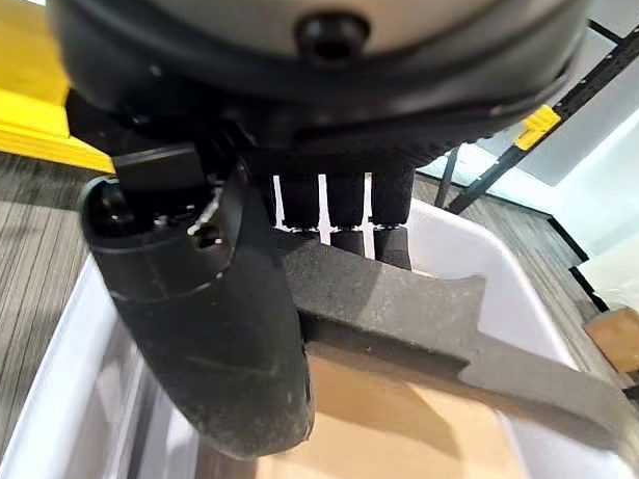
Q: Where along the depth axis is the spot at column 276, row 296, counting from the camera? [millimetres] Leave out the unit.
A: 68
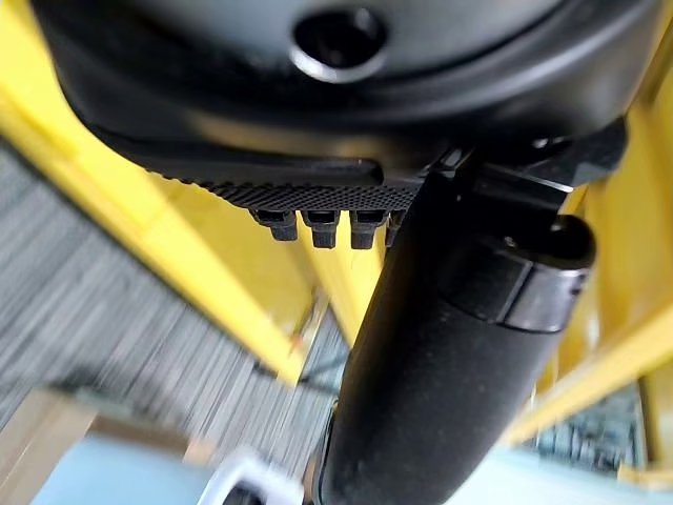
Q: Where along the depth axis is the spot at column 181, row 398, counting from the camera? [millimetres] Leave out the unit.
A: 1029
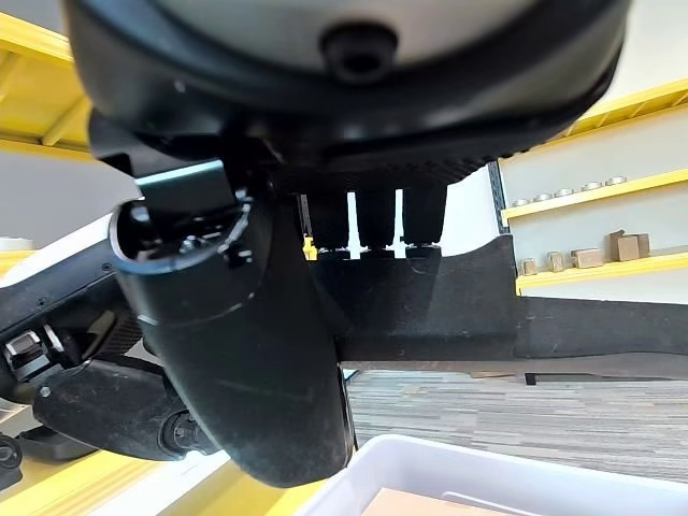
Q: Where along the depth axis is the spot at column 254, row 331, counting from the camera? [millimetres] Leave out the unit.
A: 67
